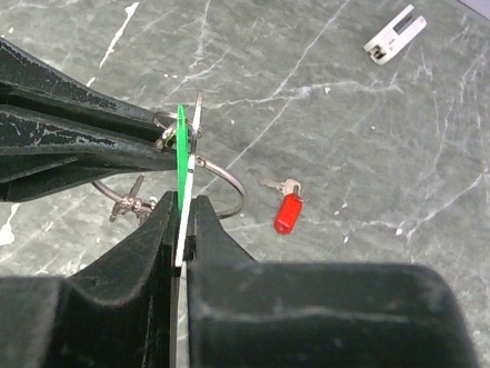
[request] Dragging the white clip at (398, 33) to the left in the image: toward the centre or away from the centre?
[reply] toward the centre
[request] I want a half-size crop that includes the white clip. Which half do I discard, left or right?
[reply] left
